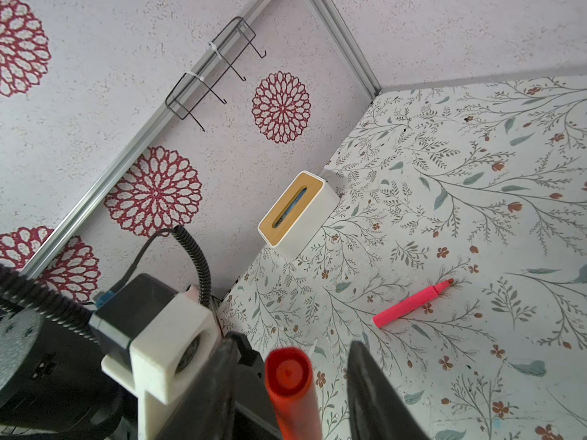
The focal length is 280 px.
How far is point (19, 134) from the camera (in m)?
0.519
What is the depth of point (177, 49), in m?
0.597
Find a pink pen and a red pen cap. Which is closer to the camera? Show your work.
Pink pen: pixel (430, 292), depth ≈ 36.5 cm
Red pen cap: pixel (287, 364), depth ≈ 8.1 cm
Comparison: 8.1 < 36.5
Answer: red pen cap
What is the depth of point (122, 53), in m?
0.558
